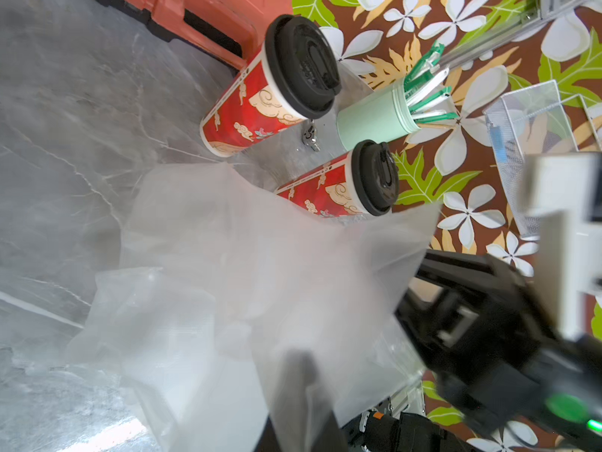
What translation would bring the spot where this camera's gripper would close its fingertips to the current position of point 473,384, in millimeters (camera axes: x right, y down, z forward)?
(93, 29, 41)

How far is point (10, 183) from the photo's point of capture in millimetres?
209

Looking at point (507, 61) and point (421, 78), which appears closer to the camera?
point (421, 78)

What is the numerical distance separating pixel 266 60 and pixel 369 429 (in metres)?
0.57

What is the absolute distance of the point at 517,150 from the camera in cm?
50.8

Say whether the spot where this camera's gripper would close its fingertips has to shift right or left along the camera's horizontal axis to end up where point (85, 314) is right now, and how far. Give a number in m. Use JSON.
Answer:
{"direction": "left", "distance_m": 0.199}

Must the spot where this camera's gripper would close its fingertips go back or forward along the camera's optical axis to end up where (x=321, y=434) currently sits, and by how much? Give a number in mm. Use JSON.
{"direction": "back", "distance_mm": 35}

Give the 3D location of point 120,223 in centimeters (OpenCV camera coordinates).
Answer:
(-18.7, -0.2, 26.1)

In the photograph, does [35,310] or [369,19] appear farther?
[369,19]

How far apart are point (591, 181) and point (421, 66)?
0.43 meters

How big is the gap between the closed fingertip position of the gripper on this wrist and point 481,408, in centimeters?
11.3

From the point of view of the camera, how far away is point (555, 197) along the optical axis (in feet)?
0.42

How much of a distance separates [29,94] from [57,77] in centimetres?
3.0

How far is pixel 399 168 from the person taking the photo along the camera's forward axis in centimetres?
79.3

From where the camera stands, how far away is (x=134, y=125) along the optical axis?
28.2cm

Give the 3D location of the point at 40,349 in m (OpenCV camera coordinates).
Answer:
(-0.218, 0.097, 0.210)

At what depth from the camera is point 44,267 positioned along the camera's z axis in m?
0.22

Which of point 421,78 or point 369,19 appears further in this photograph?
point 369,19

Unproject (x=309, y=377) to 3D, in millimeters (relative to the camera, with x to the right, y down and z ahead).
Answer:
(3, 45, 80)

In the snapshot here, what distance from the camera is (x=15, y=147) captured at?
214mm

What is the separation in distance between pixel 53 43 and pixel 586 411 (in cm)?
47.1

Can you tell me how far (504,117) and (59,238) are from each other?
2.352 feet

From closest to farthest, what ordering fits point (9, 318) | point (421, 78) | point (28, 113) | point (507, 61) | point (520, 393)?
point (520, 393), point (9, 318), point (28, 113), point (421, 78), point (507, 61)

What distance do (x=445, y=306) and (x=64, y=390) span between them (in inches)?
12.26

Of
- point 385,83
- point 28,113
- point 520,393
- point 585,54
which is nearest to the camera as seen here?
point 520,393

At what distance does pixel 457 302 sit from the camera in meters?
0.15

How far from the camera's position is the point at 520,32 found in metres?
0.59
